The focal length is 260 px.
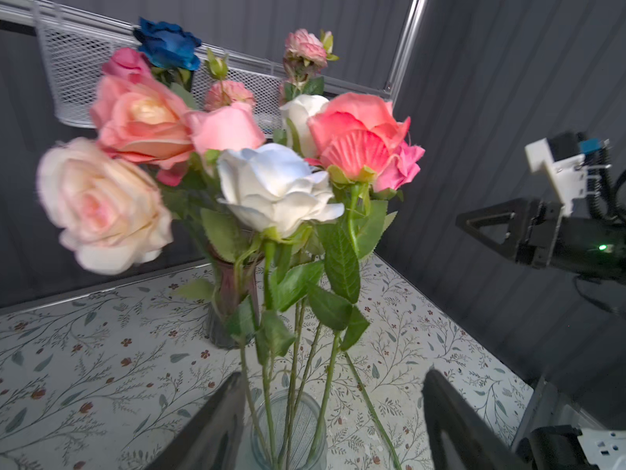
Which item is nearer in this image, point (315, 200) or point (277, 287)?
point (315, 200)

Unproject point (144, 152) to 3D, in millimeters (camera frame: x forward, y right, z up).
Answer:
(209, -125, 58)

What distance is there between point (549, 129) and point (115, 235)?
775mm

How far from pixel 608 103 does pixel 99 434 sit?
3.338ft

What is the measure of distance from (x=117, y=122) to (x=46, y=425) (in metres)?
0.46

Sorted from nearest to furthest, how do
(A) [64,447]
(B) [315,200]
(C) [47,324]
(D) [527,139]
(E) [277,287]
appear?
(B) [315,200] → (E) [277,287] → (A) [64,447] → (C) [47,324] → (D) [527,139]

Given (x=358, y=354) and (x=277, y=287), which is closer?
(x=277, y=287)

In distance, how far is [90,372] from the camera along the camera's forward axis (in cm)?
47.2

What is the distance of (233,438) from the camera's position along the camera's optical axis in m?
0.09

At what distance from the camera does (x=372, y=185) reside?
10.03 inches

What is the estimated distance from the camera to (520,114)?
57.7 cm

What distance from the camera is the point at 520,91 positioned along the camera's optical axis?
1.873 feet

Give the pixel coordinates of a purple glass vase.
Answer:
[234,297]

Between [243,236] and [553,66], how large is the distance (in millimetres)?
726

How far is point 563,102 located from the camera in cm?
51.4

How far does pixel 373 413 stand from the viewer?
1.579ft

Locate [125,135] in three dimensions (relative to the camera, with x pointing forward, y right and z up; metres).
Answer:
(0.200, -0.133, 0.066)

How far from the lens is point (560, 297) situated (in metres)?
0.57
